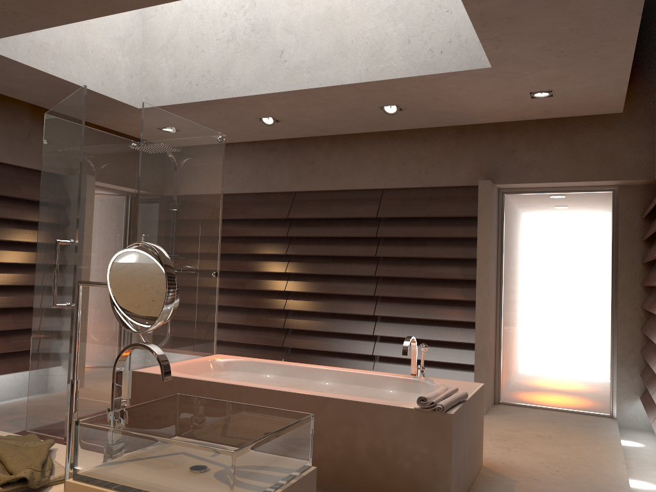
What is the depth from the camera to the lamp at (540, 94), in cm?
412.7
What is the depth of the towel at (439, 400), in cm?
289.9
